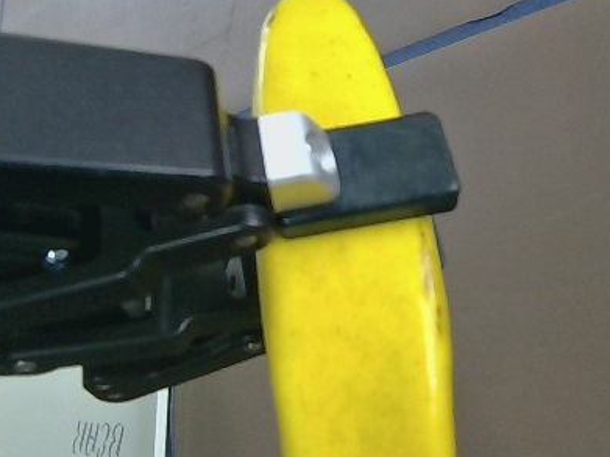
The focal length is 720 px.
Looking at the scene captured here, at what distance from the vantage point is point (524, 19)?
399mm

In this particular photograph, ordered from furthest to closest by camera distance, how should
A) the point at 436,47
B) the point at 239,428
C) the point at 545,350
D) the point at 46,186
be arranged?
the point at 239,428
the point at 436,47
the point at 545,350
the point at 46,186

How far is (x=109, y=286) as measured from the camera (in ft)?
0.484

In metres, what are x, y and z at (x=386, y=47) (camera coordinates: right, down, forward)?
(0.054, -0.120, 0.469)

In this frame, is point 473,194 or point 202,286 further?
point 473,194

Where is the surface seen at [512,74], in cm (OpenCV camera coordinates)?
(11.7, -8.7, 40.1)

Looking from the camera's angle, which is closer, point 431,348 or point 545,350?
point 431,348

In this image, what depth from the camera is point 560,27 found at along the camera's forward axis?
0.383 m

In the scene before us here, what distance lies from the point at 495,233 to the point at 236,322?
0.814 feet

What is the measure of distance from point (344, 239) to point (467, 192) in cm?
27.7

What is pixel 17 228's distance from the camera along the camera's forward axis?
0.141 meters

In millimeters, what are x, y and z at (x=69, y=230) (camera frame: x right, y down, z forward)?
(-47, 0, 146)

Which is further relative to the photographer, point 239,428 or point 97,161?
point 239,428

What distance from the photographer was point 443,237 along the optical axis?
0.419 meters

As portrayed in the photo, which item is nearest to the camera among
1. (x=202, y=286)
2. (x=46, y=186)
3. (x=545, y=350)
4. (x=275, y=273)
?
(x=46, y=186)

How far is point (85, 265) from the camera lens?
0.147m

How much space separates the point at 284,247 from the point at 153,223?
0.088 feet

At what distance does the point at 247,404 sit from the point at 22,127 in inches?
16.47

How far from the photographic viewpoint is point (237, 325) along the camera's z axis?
183mm

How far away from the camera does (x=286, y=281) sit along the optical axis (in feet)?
0.479

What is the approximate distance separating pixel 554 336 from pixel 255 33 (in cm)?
33.4

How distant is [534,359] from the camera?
37.2 cm

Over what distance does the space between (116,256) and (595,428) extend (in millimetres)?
281
